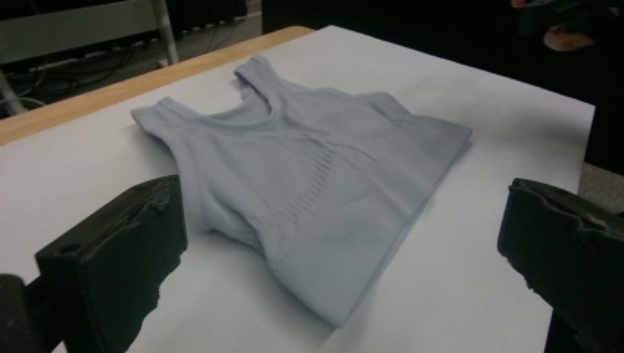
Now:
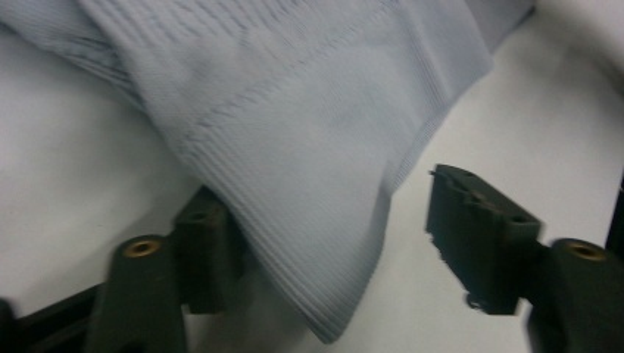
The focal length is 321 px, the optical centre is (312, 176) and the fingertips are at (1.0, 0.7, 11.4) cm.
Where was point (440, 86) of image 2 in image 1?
[402, 209]
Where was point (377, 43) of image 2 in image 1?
[361, 198]
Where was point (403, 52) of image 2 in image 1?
[377, 197]
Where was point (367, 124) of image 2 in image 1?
[359, 238]
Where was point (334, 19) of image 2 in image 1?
[336, 195]
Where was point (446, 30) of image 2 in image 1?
[395, 181]
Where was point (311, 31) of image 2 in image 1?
[325, 205]
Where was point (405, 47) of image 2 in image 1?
[377, 195]
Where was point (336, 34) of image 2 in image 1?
[337, 202]
